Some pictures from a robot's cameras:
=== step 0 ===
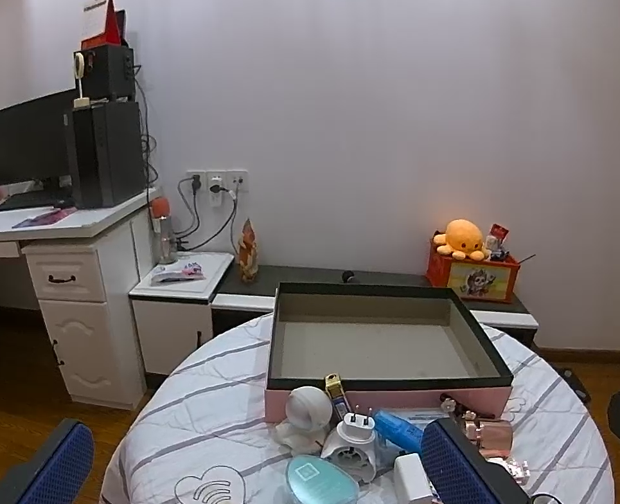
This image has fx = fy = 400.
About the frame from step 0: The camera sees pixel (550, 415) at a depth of forty centimetres.
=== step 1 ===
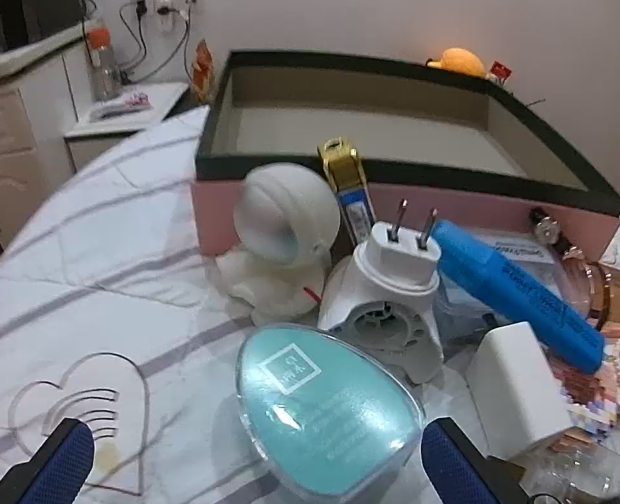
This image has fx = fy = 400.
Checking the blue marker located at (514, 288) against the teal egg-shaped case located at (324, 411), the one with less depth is the teal egg-shaped case.
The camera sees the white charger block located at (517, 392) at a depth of thirteen centimetres.
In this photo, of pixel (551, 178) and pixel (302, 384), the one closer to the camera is pixel (302, 384).
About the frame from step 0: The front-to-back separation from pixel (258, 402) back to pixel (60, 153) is ninety centimetres.
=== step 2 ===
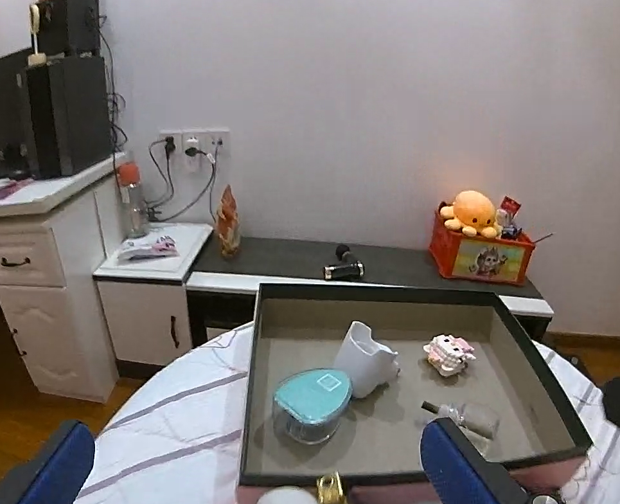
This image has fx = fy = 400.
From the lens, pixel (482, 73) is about one hundred eighteen centimetres away.
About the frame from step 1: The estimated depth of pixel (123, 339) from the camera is sixteen centimetres.
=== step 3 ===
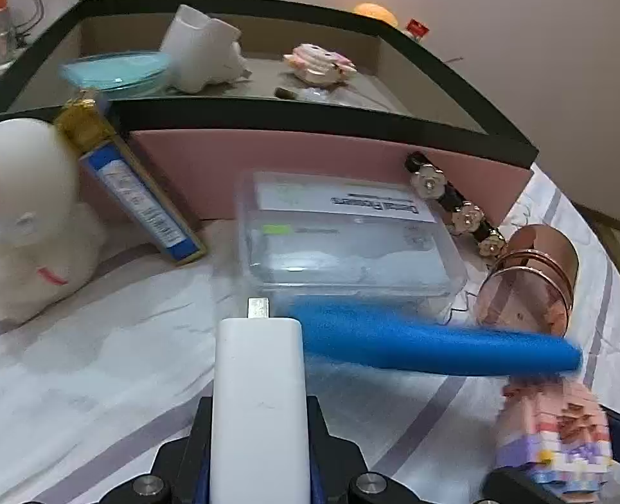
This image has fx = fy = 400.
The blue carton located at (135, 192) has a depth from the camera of thirteen centimetres.
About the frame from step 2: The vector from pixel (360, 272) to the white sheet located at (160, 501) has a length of one hundred centimetres.
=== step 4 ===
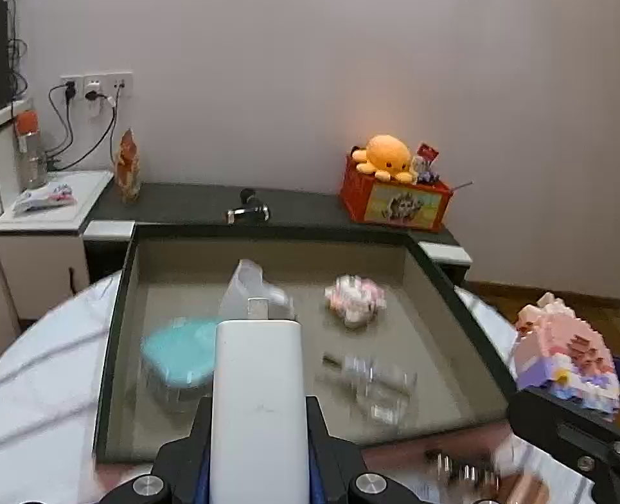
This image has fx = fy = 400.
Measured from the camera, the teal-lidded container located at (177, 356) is twenty-four centimetres away.
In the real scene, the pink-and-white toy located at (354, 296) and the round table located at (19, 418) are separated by twenty-nine centimetres, point to point.
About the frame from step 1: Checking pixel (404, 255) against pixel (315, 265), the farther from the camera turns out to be pixel (315, 265).
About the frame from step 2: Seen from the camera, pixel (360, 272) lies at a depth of one hundred nineteen centimetres.
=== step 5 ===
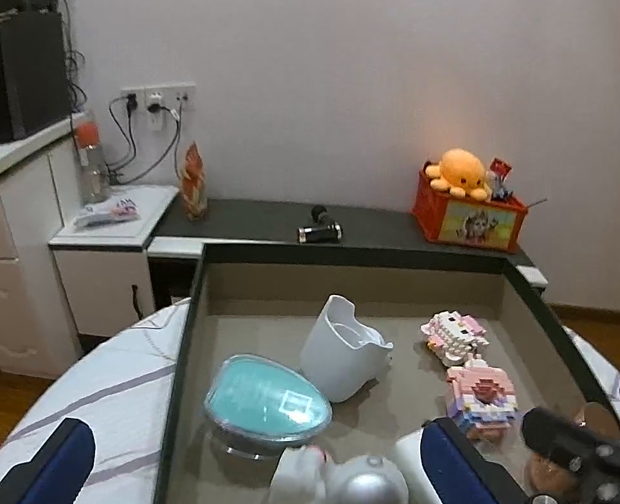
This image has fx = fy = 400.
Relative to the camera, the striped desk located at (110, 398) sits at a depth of twenty-three centimetres.
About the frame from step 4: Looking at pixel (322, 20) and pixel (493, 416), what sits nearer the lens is pixel (493, 416).
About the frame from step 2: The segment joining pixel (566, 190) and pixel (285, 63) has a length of one hundred fifteen centimetres.
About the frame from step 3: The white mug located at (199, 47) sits twenty-two centimetres from the camera.
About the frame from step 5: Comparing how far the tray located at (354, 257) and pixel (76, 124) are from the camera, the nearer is the tray located at (354, 257).
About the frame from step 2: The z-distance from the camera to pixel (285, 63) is one hundred twenty centimetres.
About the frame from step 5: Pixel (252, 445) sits nineteen centimetres from the camera.
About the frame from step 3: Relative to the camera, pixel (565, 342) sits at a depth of eleven centimetres.
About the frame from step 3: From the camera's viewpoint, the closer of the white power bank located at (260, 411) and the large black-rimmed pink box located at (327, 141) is the white power bank.
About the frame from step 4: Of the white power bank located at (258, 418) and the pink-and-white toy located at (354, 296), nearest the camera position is the white power bank.
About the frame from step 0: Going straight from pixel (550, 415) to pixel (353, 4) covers one hundred forty-four centimetres.
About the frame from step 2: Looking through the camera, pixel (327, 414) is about twenty-nine centimetres away.
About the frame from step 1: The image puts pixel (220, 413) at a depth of fourteen centimetres.
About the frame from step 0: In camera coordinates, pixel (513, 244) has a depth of one hundred fifty-six centimetres.
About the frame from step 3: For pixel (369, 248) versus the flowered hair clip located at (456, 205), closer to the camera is pixel (369, 248).
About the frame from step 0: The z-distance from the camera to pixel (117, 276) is one hundred twenty-one centimetres.
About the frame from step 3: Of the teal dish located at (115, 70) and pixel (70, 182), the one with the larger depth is the teal dish located at (115, 70).
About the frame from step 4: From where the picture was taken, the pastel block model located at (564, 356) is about twelve centimetres away.
